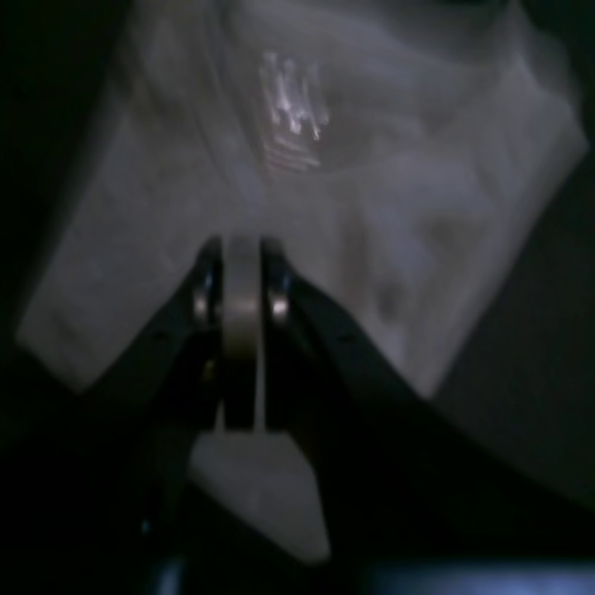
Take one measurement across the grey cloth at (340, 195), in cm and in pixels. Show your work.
Actual size: about 23.7 cm
Edges: (78, 190), (549, 200)
Apparent size = sqrt((549 - 78)^2 + (200 - 190)^2) = 471 px
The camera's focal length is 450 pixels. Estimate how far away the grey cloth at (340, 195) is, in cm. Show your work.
Distance = focal length * actual size / apparent size = 450 * 23.7 / 471 = 22.6 cm
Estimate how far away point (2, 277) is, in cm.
27.1
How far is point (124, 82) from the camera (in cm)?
25.3
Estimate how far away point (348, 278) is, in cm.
20.5
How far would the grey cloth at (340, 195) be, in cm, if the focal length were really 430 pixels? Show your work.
Distance = focal length * actual size / apparent size = 430 * 23.7 / 471 = 21.6 cm
